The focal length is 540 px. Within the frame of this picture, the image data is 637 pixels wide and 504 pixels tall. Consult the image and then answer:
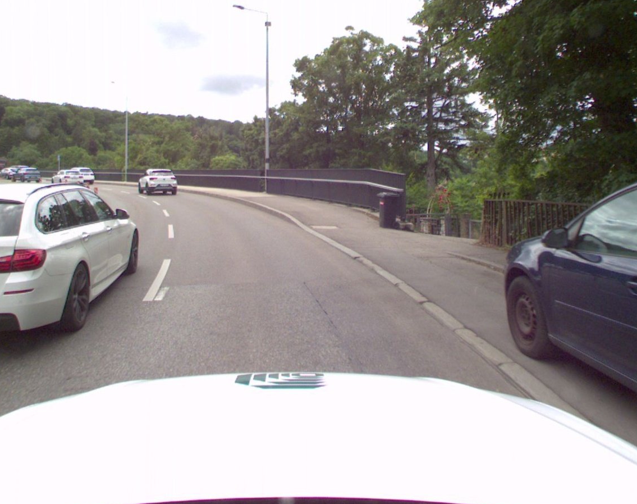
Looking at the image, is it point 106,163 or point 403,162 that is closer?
point 403,162

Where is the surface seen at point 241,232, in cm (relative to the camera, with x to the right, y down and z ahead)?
(-195, -50, 1330)

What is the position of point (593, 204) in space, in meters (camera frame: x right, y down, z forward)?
(1.77, -0.33, 3.71)

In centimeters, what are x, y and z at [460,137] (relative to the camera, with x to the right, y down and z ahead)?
(661, -538, 2592)

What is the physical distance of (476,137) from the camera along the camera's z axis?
2467 cm

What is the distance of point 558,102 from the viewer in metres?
7.00

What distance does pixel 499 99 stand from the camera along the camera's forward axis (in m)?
8.02

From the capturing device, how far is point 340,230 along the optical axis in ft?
44.7

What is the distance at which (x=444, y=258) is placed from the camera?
9.27m

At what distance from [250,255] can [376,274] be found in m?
2.80

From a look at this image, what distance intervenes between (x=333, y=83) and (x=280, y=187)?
21.2 ft

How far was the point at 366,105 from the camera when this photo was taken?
28.9m

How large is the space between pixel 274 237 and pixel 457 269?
16.8 ft

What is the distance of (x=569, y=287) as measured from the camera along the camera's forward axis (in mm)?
3794

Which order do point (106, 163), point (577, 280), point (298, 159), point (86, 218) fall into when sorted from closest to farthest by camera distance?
point (577, 280) < point (86, 218) < point (298, 159) < point (106, 163)

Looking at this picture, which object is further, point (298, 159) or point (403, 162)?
point (298, 159)

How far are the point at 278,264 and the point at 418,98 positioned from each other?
1850 cm

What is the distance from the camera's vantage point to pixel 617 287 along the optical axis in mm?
3283

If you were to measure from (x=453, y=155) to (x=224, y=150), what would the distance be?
27.5 m

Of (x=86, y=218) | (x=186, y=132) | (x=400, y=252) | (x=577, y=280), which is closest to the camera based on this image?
(x=577, y=280)

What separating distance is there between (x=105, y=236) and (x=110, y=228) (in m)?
0.21

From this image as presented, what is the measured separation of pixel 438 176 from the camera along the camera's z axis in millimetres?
29759

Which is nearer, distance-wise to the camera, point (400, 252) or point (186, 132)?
point (400, 252)
